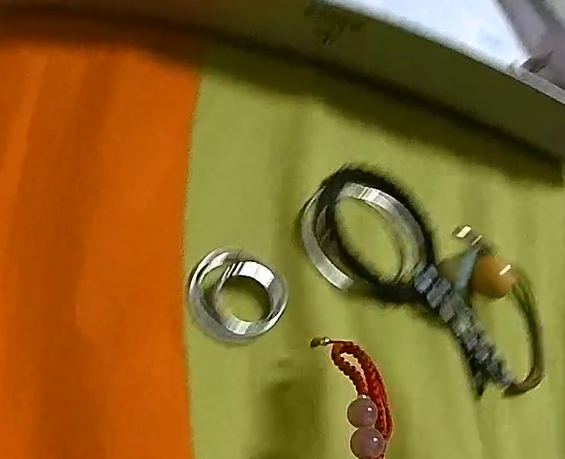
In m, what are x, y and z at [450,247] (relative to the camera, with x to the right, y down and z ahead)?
(0.065, 0.005, 0.196)

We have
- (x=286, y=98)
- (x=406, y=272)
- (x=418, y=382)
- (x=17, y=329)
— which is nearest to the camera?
(x=17, y=329)

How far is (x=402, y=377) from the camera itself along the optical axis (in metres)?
0.156

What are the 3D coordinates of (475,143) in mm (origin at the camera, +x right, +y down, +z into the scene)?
(88, -44, 231)

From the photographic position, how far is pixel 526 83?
0.201 metres

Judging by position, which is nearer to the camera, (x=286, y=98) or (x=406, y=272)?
(x=406, y=272)

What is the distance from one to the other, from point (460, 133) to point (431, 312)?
3.89 inches

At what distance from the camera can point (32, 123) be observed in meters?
0.167

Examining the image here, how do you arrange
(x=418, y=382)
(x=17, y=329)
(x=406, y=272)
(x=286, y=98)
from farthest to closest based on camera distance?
(x=286, y=98), (x=406, y=272), (x=418, y=382), (x=17, y=329)

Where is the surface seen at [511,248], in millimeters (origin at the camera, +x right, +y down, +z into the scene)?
(98, 5, 210)

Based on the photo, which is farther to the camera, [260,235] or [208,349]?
[260,235]

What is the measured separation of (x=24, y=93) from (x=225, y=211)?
9.3 centimetres

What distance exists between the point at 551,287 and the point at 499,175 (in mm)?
58

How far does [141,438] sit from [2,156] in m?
0.108

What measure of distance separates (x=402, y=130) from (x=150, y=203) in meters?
0.113

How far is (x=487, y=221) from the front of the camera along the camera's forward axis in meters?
0.211

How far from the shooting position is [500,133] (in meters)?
0.237

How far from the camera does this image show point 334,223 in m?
0.178

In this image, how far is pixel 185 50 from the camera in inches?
7.81

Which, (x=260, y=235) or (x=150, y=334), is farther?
(x=260, y=235)

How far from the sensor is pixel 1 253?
14.0 centimetres

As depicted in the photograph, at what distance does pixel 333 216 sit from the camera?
0.590 ft

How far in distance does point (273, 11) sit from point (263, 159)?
61mm
